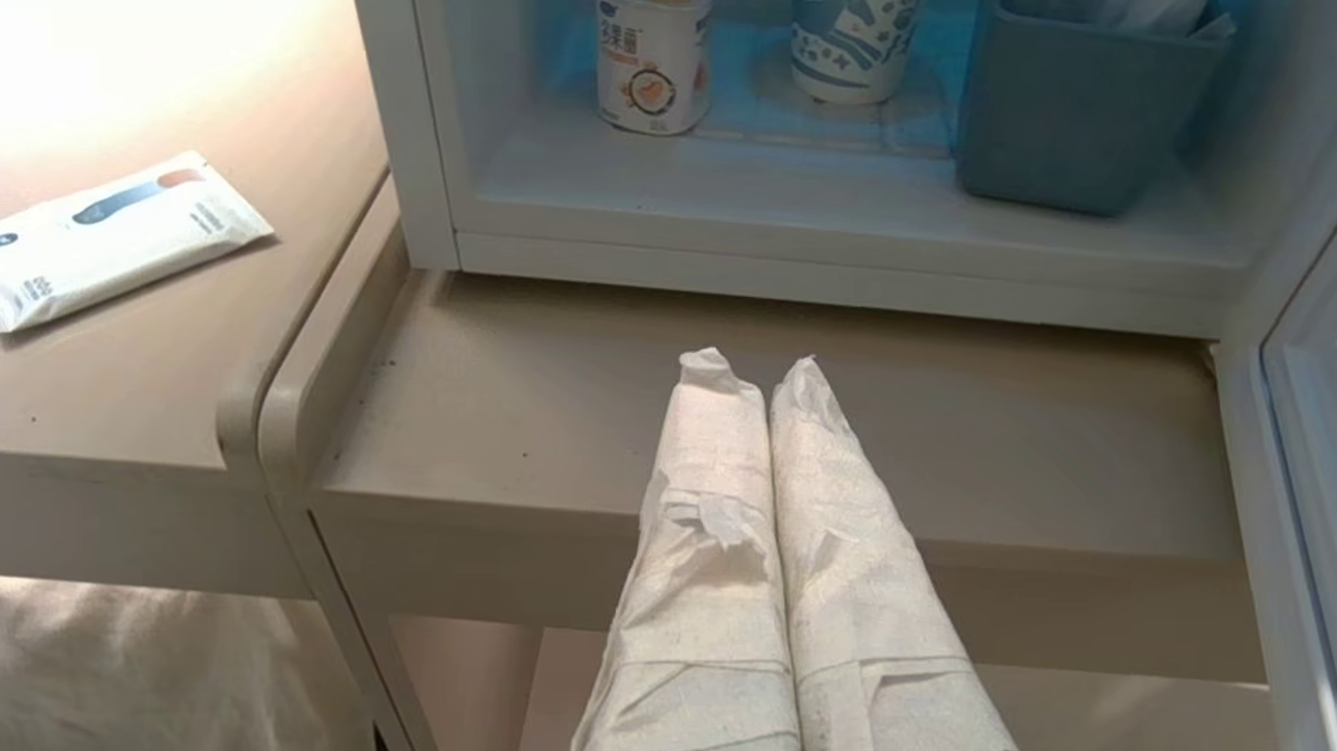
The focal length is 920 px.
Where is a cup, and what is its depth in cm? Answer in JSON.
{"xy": [832, 68], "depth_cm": 42.1}
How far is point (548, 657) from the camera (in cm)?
85.0
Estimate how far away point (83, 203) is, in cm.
45.2
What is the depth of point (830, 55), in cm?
41.7
